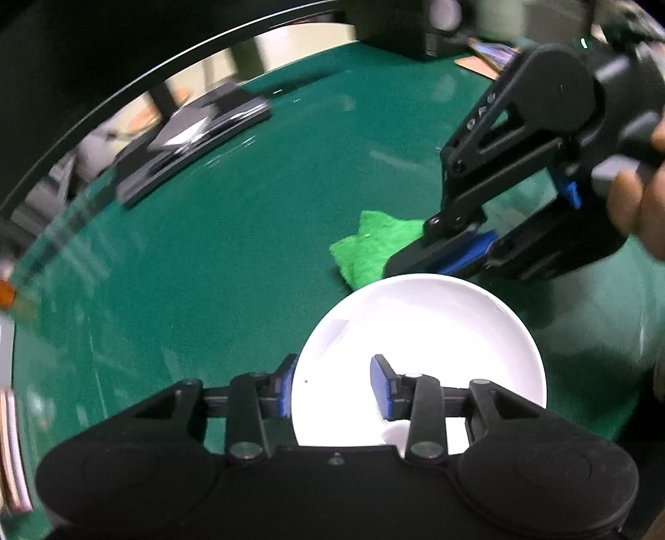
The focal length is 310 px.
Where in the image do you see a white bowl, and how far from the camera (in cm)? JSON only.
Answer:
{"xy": [420, 353], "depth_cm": 15.1}

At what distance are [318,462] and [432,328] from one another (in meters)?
0.11

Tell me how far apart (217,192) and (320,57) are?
352mm

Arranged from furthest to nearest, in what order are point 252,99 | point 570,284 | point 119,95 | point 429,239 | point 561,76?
point 252,99 > point 119,95 > point 570,284 > point 429,239 > point 561,76

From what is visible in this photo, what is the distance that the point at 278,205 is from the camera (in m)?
0.26

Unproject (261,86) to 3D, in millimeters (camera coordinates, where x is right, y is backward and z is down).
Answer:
(-119, -401, -314)

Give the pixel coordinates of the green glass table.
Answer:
[249,249]

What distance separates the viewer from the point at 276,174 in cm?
28.0

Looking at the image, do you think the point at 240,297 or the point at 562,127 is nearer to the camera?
the point at 562,127

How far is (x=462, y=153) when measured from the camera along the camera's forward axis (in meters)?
0.12

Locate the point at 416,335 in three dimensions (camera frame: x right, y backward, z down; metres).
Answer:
(0.040, -0.151, 0.025)

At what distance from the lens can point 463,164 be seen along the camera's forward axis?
0.402 feet

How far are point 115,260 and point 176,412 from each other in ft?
0.93

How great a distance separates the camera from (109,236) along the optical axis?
0.956ft

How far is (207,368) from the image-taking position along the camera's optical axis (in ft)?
0.65

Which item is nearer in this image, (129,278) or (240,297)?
(240,297)

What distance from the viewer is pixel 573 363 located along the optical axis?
0.15m

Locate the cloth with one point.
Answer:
[369,249]

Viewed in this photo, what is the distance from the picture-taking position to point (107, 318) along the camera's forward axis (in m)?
0.23

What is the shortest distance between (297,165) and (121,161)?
0.29m
